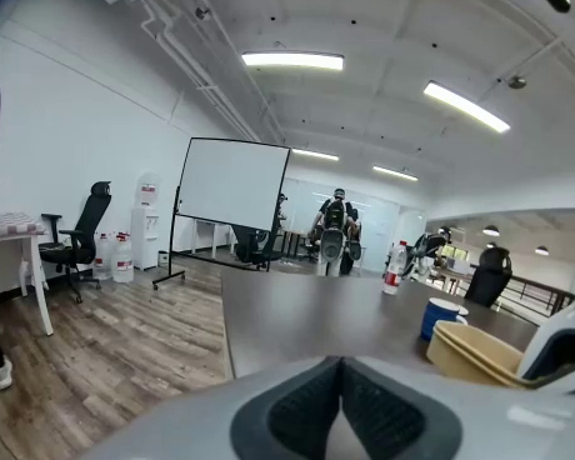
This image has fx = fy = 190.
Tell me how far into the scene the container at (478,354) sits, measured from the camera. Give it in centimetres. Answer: 10.8 centimetres
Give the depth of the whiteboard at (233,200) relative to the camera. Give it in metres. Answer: 2.143 metres
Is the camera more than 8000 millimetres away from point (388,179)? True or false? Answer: false
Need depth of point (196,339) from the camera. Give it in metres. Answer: 1.297 metres
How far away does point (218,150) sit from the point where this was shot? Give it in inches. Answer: 85.7 inches
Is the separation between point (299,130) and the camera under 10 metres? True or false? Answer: true
